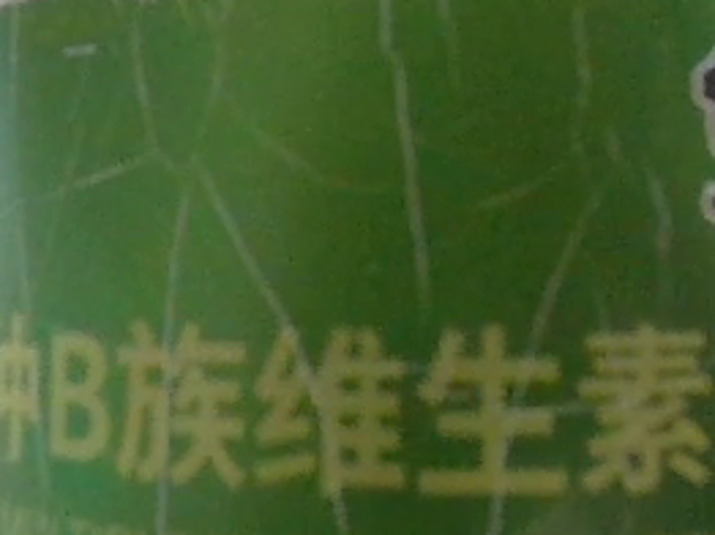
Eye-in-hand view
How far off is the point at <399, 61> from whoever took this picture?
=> 51 millimeters
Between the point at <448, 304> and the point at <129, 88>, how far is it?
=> 19 millimeters
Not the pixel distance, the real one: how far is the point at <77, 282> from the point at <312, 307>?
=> 13 millimeters
